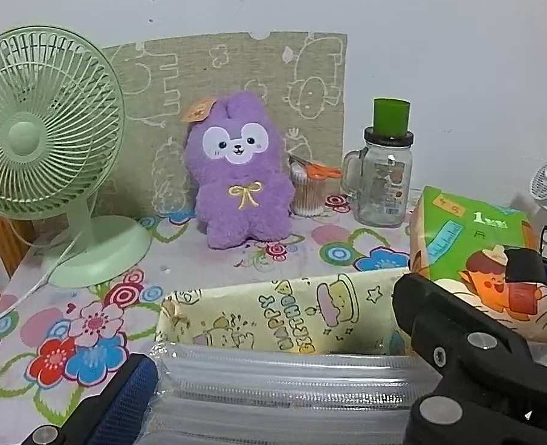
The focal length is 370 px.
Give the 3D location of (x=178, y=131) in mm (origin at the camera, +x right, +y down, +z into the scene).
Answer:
(-149, -143, 561)

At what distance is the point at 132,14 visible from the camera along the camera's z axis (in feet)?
1.519

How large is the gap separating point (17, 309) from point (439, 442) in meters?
0.502

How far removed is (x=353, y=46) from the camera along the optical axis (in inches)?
21.59

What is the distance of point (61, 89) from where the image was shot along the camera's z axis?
30.7 centimetres

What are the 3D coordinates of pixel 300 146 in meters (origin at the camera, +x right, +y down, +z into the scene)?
(0.043, -0.127, 0.611)

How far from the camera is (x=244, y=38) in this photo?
1.691ft

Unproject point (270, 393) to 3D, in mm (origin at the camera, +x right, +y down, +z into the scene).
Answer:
(-1, 49, 100)

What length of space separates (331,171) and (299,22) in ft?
0.794

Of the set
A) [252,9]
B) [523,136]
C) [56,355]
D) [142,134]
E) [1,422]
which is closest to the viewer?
[1,422]

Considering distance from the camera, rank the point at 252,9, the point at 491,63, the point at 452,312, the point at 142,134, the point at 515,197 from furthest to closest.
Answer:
the point at 515,197 > the point at 491,63 > the point at 142,134 > the point at 252,9 > the point at 452,312

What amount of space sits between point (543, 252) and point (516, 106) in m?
0.316

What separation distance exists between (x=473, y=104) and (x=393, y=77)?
0.625 feet

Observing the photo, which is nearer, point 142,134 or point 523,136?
point 142,134

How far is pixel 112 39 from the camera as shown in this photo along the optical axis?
0.472 metres

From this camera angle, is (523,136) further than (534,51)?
Yes

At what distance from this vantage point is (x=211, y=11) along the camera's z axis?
486 mm

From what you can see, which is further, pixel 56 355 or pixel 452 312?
pixel 56 355

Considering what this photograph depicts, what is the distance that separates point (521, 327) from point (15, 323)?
0.493 metres

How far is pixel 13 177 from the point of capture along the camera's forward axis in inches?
12.41

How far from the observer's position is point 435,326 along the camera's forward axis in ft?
0.288

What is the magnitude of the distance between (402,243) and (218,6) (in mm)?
440

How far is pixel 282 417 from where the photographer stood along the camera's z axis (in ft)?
0.309
